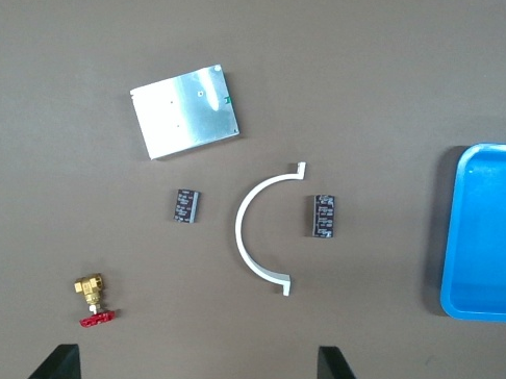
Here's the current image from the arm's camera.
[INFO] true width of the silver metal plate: 13.0 centimeters
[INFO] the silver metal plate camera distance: 56.0 centimeters
